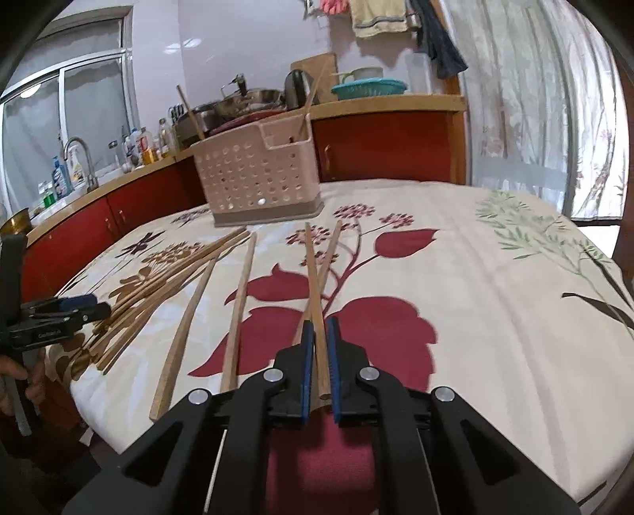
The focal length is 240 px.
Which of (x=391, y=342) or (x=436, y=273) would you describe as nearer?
(x=391, y=342)

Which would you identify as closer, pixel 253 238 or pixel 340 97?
pixel 253 238

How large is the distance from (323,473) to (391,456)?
0.190ft

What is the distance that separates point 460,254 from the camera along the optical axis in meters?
0.199

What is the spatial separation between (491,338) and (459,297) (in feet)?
0.140

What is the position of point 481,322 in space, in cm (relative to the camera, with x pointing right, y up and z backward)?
(10.6, -3.6, -13.0)

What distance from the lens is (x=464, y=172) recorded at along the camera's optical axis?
884 millimetres

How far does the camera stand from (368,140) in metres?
0.558

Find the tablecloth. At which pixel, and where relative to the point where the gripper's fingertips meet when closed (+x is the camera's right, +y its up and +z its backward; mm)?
(456, 277), offset (108, 28, -44)

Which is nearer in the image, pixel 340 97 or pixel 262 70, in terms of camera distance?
pixel 340 97

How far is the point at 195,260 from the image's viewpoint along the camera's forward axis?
0.906 ft

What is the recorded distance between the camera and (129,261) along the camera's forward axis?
0.339 m

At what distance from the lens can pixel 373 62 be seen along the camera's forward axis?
0.807 meters

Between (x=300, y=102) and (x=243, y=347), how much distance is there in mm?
985

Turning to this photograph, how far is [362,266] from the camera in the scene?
0.209m

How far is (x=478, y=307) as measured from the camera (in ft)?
0.463

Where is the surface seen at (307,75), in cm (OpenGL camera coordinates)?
(-5.1, 80.0, -77.7)

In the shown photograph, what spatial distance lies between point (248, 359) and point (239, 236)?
21.1 cm
